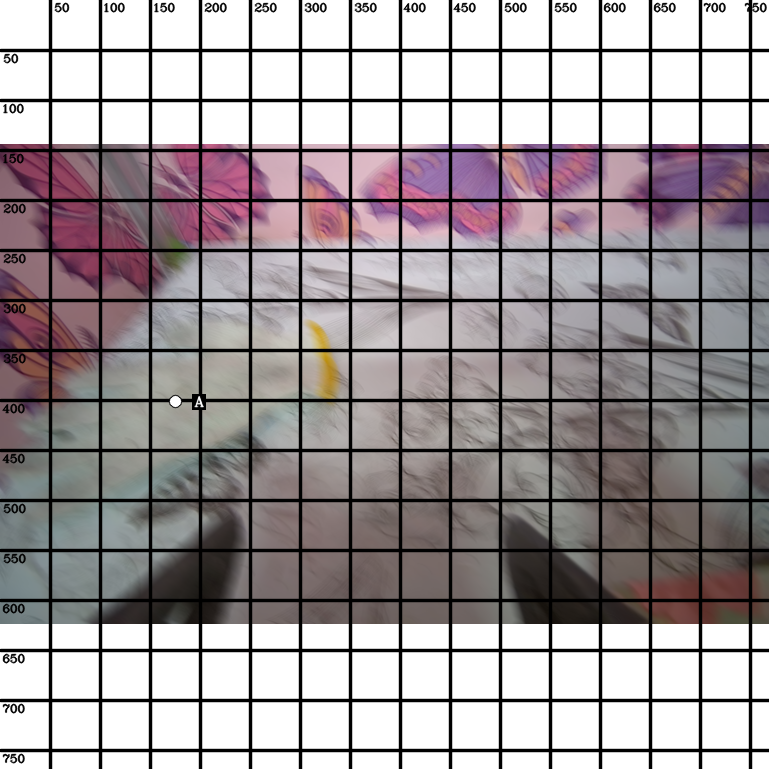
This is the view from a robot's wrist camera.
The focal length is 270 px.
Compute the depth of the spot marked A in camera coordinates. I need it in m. 0.206
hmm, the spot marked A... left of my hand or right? left
